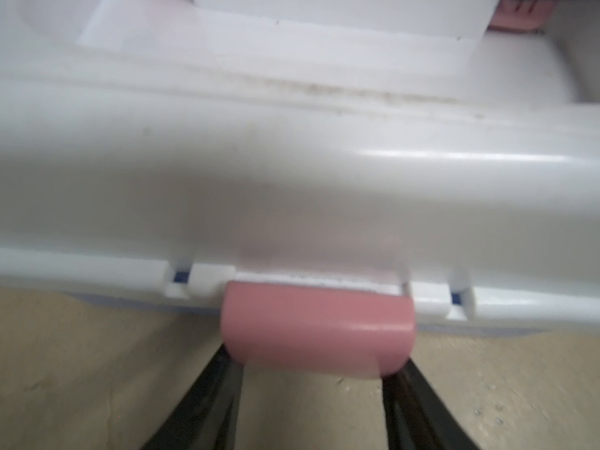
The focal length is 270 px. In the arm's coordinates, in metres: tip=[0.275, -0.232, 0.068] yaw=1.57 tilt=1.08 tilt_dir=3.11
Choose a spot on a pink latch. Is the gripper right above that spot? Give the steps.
Pink latch: at (317, 329)
Going straight down, the gripper lands at: (307, 355)
Gap right in the image ~ 0.000 m
Gap up in the image ~ 0.001 m
Image right, in the arm's axes = (cos(yaw), sin(yaw)) = (cos(1.57), sin(1.57)) = (0.001, 1.000)
Image up, in the arm's axes = (-sin(yaw), cos(yaw)) = (-1.000, 0.001)
Move = gap right * image right + gap up * image up = 0.000 * (0.001, 1.000) + 0.001 * (-1.000, 0.001) = (-0.001, 0.000) m
Target = tip + move = (0.275, -0.232) + (-0.001, 0.000) = (0.274, -0.232) m
Distance to move = sqrt((-0.001)**2 + 0.000**2) = 0.001 m
Lined up (within 0.02 m)? 0.001 < 0.02, so yes
